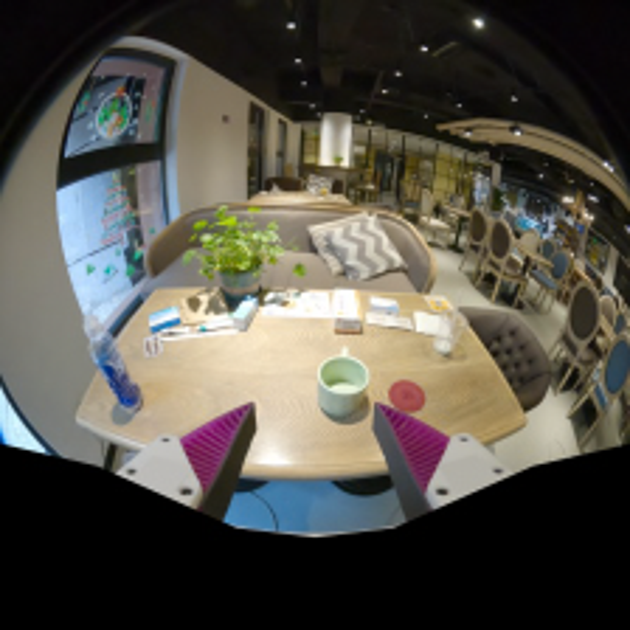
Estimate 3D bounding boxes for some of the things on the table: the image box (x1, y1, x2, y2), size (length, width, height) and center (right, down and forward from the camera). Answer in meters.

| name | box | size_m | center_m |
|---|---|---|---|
| light green mug | [318, 346, 368, 416] | [0.113, 0.102, 0.084] | [0.056, 0.144, 0.484] |

